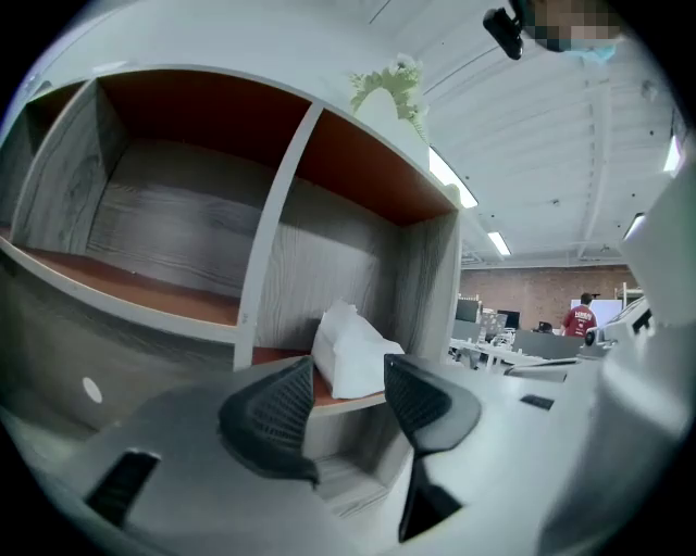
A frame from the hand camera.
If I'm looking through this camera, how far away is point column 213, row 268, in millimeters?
180 millimeters
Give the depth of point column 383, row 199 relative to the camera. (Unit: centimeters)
25.4 centimeters
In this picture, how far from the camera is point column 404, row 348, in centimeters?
28.0 centimeters
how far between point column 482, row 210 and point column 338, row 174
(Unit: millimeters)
3309 millimeters
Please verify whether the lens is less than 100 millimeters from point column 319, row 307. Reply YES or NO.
NO
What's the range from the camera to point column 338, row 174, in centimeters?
21.2 centimeters
